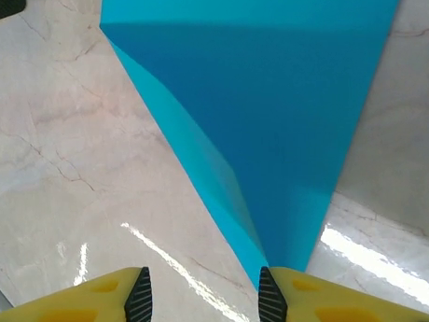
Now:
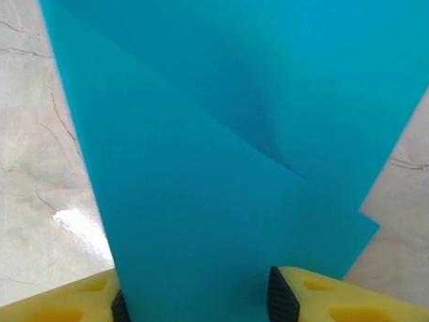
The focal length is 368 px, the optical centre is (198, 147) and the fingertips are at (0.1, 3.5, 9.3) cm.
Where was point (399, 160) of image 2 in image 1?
[401, 31]
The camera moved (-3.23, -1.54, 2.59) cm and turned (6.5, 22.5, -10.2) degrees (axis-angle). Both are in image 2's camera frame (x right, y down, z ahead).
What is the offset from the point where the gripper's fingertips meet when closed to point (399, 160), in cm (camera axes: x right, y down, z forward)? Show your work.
Match in image 1: (401, 31)
Lens distortion: small
Without the rotation = (401, 31) rotated by (-6.5, -22.5, 10.2) degrees = (248, 107)
Disparity in x = 248 − 399 = -151 px
Pixels from centre = 248 − 198 = 50 px
Depth = (focal length × move right − pixels from centre × move ahead) ÷ disparity = (368 × (-3.23) − 50 × 2.59) ÷ (-151) = (-1188.64 − 129.5) ÷ (-151) = -1318.14 ÷ (-151) = 8.7 cm
Right of the camera = (x − centre x) × depth ÷ focal length = (399 − 198) × 8.7 ÷ 368 = 4.8 cm
Down from the camera = (y − centre y) × depth ÷ focal length = (160 − 147) × 8.7 ÷ 368 = 0.3 cm
Offset = (right, down, depth) − fingertips = (4.8, 0.3, 8.7) − (0.1, 3.5, 9.3) = (4.7, -3.2, -0.6) cm
Between the fingers? no
